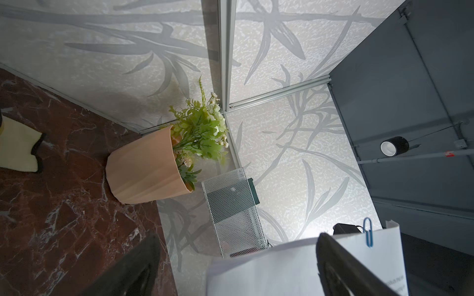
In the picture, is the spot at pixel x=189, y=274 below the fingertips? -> yes
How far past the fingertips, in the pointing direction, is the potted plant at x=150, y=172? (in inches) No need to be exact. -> 11in
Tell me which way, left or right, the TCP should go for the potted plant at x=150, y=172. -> left
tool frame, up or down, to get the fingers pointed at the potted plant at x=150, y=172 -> down
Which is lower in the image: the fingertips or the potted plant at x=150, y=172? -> the fingertips
